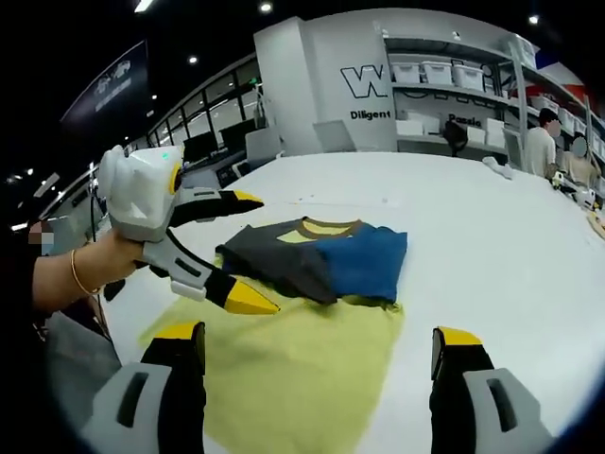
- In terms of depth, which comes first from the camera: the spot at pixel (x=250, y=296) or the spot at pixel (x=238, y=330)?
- the spot at pixel (x=250, y=296)
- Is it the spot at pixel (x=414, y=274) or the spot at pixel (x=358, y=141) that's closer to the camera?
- the spot at pixel (x=414, y=274)
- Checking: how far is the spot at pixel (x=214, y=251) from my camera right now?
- 41.0 cm
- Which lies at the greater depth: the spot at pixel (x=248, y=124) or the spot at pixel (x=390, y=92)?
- the spot at pixel (x=248, y=124)
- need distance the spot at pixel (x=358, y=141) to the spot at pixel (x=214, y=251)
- 249.5 cm
